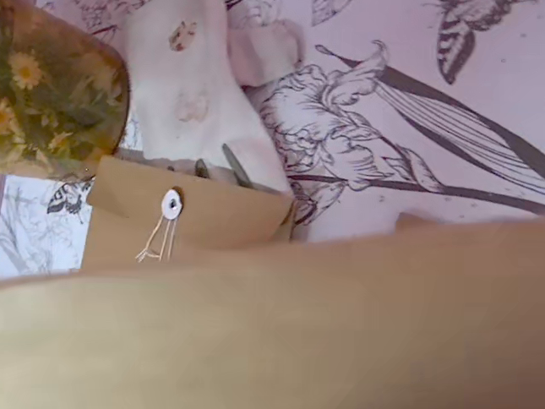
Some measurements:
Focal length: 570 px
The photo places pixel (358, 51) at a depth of 41.7 centimeters.
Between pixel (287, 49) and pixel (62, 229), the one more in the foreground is pixel (287, 49).
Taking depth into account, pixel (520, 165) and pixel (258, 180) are 18.0 centimeters apart.
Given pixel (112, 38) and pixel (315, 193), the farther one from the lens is pixel (112, 38).
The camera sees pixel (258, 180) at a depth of 43.5 centimeters.
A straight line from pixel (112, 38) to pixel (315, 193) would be 29.6 centimeters long.
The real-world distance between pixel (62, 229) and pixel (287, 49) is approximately 31.1 centimeters.
